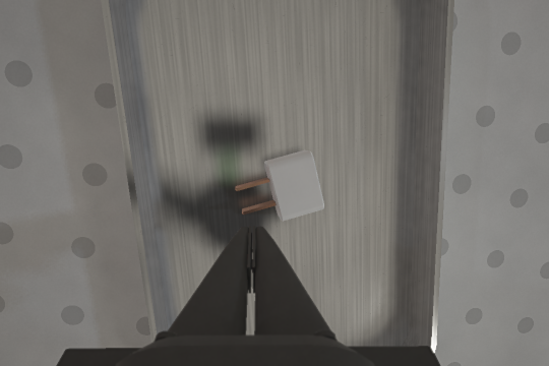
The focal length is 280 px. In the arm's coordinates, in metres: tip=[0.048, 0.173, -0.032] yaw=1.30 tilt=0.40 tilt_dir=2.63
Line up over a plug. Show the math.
Plug: pixel (290, 186)
Going straight down, the gripper lands at: (247, 214)
Offset right in the image ≈ 0.020 m
Offset up in the image ≈ 0.018 m
Image right, in the arm's axes = (cos(yaw), sin(yaw)) = (cos(1.30), sin(1.30)) = (0.267, 0.964)
Image up, in the arm's axes = (-sin(yaw), cos(yaw)) = (-0.964, 0.267)
Move = offset right · image right + offset up · image up = 0.020 · (0.267, 0.964) + 0.018 · (-0.964, 0.267) = (-0.012, 0.024) m
Goal = tip + move = (0.048, 0.173) + (-0.012, 0.024) = (0.036, 0.197) m
Length of the move = √((-0.012)² + 0.024²) = 0.027 m
Lined up to begin with (within 0.02 m)? 0.027 ≥ 0.02, so no
